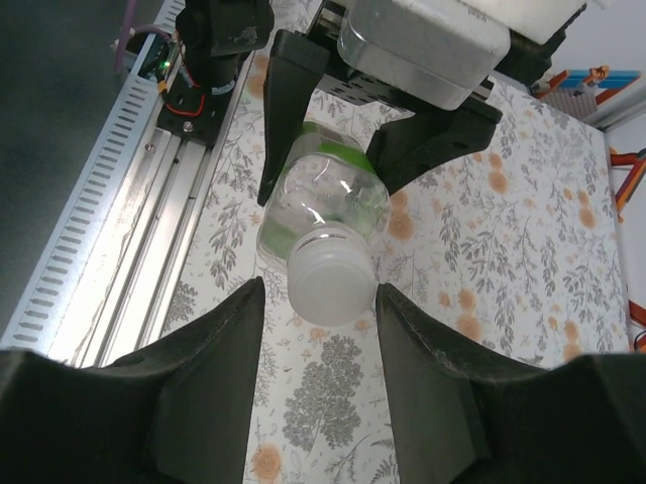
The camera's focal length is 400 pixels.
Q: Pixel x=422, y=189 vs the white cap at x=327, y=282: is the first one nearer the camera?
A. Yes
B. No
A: B
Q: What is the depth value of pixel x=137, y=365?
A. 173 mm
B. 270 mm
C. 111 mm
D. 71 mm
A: D
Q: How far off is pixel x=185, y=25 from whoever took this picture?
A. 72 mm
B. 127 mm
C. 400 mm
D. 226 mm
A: C
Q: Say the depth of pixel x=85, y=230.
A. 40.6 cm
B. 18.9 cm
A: A
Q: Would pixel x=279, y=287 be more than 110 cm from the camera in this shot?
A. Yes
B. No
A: B
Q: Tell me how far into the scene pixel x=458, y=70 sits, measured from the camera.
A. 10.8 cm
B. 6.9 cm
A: A
